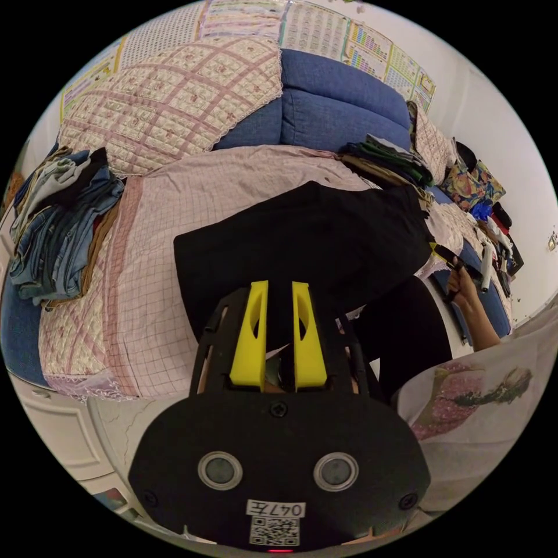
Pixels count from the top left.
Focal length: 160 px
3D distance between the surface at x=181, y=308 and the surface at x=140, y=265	20 centimeters
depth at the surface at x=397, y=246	42 centimeters
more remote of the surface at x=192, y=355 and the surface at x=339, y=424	the surface at x=192, y=355
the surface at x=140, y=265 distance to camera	34 centimeters
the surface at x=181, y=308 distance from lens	32 centimeters
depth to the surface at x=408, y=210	52 centimeters
